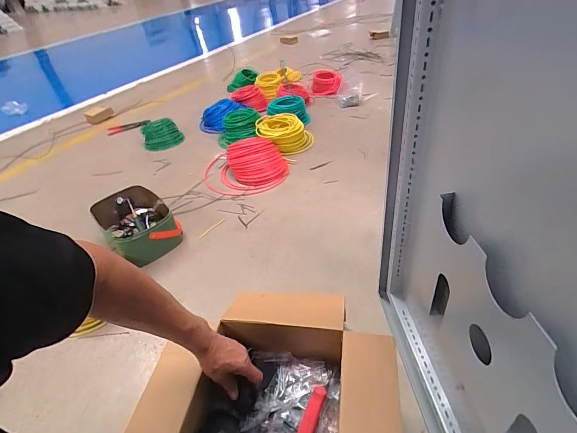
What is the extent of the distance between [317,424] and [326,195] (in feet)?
2.73

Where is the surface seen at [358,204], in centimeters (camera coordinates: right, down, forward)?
(27.3, -4.7, 129.6)

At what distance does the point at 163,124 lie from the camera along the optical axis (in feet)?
5.69

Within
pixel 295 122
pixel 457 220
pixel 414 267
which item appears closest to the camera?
pixel 457 220

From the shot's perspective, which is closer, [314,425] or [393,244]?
[393,244]

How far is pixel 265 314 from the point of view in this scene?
0.73m

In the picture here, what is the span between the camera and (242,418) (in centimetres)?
65.1

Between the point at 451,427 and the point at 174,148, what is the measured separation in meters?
1.75

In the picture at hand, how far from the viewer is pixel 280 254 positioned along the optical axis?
3.669 ft

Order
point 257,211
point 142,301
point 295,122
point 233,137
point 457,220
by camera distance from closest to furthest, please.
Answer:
point 457,220
point 142,301
point 257,211
point 295,122
point 233,137

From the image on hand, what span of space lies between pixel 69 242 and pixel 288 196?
1.01 metres

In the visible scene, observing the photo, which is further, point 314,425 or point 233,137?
point 233,137

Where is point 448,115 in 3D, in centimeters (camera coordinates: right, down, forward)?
(20.2, -12.7, 42.0)

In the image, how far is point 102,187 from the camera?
173.4 cm

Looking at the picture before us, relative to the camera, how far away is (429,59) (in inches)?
15.24

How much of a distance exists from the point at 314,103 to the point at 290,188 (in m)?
0.80

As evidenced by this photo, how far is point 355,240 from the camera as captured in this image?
113.9 centimetres

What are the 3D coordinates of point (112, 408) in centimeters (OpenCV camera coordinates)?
(-42.5, 46.4, 81.2)

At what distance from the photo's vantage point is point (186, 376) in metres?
0.62

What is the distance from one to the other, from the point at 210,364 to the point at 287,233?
65.0 centimetres

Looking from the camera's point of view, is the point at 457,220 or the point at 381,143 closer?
the point at 457,220

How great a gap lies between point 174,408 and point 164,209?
2.383ft

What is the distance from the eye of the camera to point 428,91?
410 millimetres
